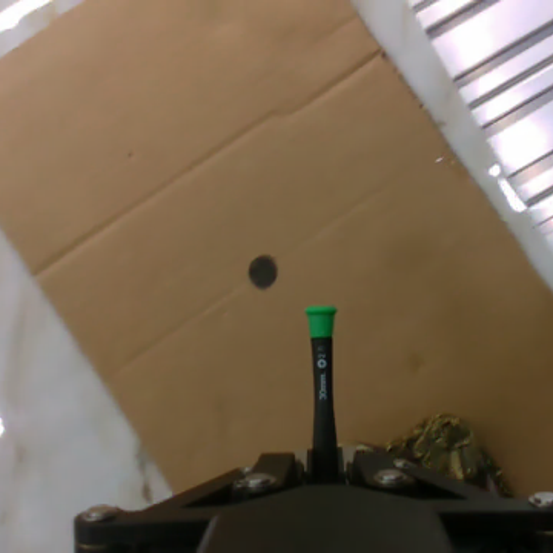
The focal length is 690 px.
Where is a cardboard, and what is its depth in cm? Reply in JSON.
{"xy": [194, 137], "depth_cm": 48.9}
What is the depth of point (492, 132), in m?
0.491
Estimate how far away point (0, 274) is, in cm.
49.4
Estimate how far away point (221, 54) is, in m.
0.490
